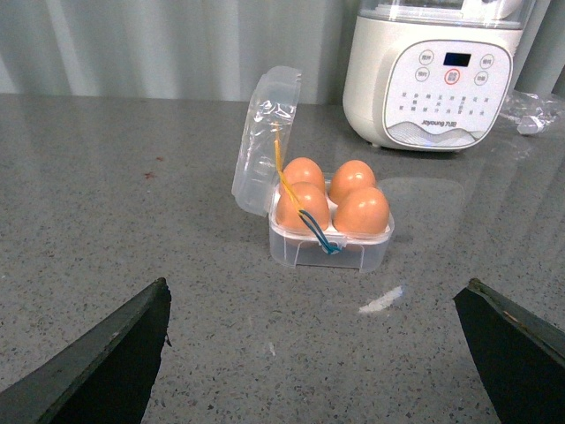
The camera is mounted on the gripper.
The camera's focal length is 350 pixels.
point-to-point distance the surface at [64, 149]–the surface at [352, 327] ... 44.0 cm
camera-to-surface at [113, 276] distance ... 26.2 cm
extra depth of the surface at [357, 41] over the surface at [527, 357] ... 41.2 cm
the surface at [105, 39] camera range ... 62.9 cm
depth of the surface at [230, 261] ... 28.2 cm
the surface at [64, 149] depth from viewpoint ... 46.5 cm
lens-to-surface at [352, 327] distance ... 23.0 cm
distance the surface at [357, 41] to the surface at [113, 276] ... 43.2 cm
